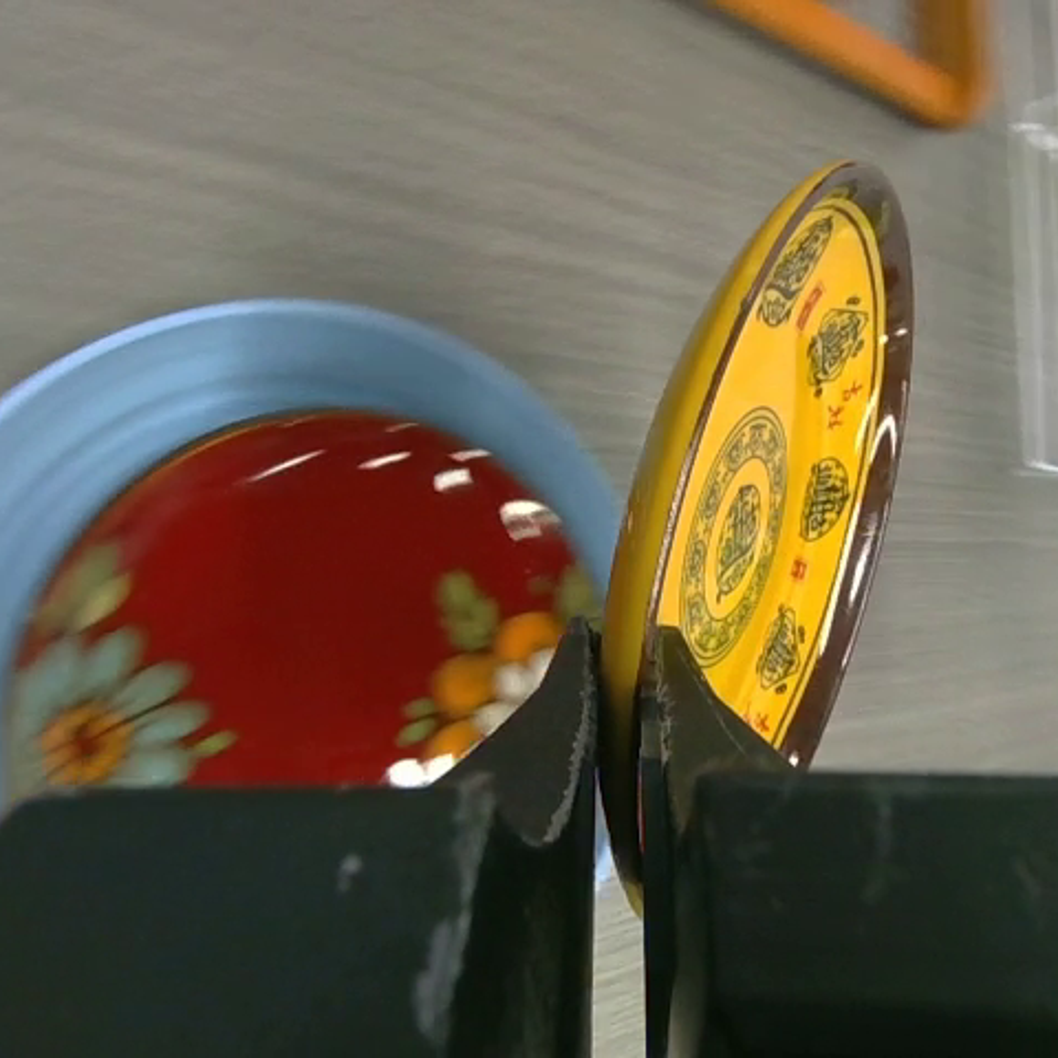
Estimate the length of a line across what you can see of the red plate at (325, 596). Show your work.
Actual span ≈ 14.4 cm
Edge pixels: (36, 607), (589, 592)
Span in the image = √((589 − 36)² + (607 − 592)²) = 553 px
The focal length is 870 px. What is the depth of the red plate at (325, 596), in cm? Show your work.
Depth = focal length × actual span / span in the image = 870 × 14.4 / 553 = 22.7 cm
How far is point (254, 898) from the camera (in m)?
0.031
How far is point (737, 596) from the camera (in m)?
0.196
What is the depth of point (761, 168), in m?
0.374
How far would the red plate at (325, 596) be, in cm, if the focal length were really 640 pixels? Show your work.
Depth = focal length × actual span / span in the image = 640 × 14.4 / 553 = 16.7 cm
